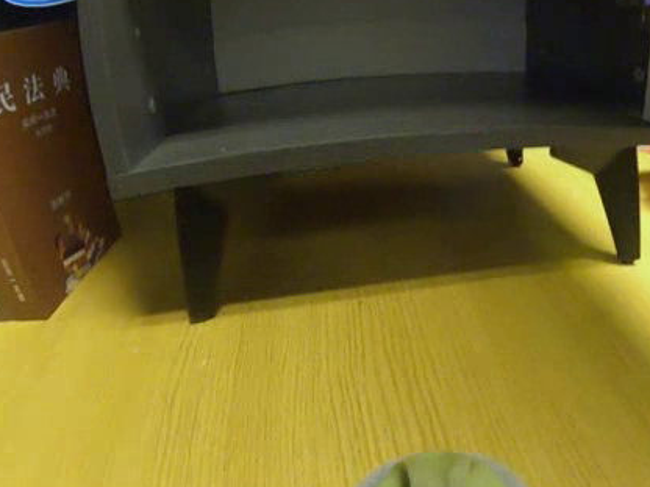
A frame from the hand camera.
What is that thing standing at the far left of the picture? It's a thick brown book with Chinese characters on its cover.
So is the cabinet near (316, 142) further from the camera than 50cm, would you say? no
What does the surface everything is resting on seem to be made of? It seems to be made of light, yellowish wood with a visible grain.
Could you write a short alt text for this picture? A dark open-fronted unit on angled legs stands on a yellowish surface beside a brown book.
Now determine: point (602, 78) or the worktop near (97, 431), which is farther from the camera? point (602, 78)
